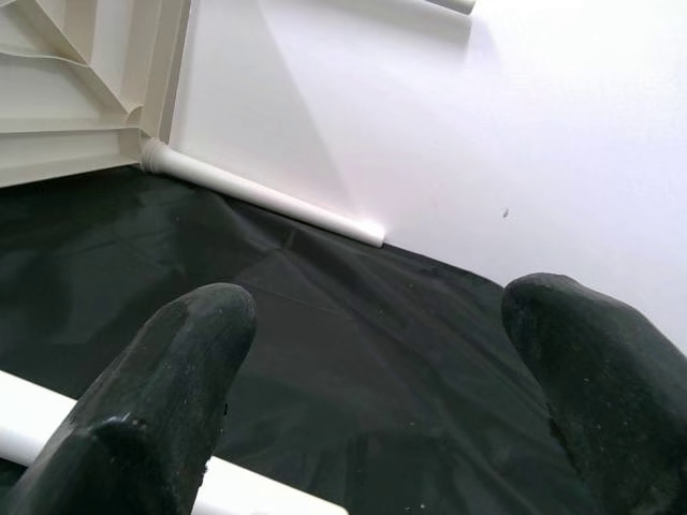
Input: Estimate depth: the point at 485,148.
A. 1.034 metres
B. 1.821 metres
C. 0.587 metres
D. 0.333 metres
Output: C
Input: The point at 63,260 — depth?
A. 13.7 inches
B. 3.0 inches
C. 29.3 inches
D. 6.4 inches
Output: A
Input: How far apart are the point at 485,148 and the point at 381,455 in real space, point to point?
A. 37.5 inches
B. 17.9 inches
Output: B
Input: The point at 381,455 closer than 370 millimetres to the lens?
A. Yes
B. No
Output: A
